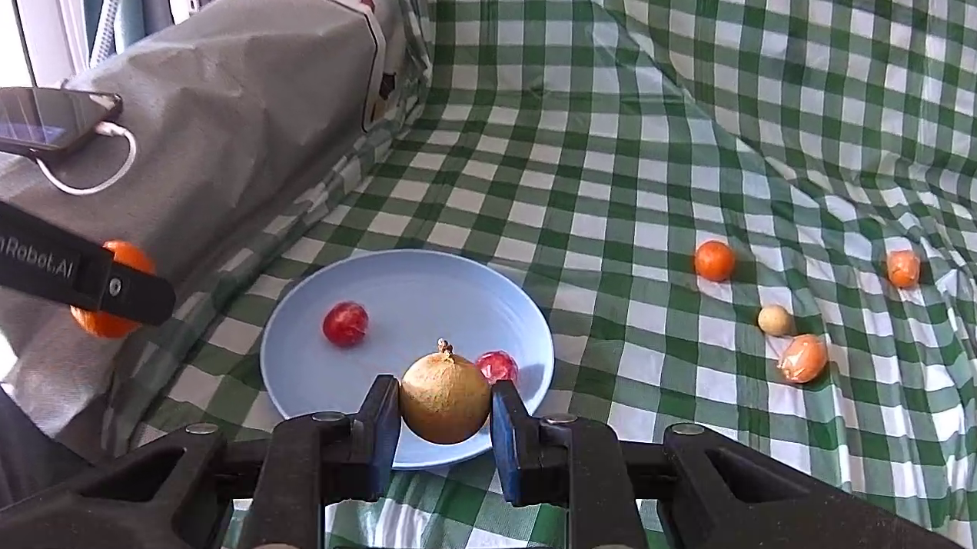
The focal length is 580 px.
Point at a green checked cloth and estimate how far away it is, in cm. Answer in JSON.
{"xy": [684, 28], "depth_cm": 61.1}
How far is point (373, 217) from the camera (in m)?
0.54
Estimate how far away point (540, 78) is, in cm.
67.5
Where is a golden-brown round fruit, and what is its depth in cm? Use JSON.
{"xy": [445, 392], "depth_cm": 11.9}
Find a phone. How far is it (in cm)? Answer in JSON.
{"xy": [18, 121], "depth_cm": 33.1}
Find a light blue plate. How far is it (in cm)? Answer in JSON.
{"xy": [420, 298], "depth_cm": 43.8}
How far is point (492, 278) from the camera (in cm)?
43.8
